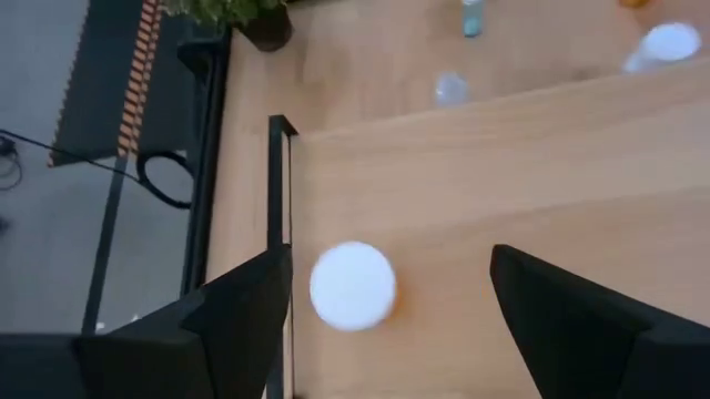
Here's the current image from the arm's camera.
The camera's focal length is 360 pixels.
Tell me how the hand must move, in its own frame, to be at the pale translucent cap at <353, 283>.

1.3 cm to the left, 4.8 cm down, 6.6 cm forward

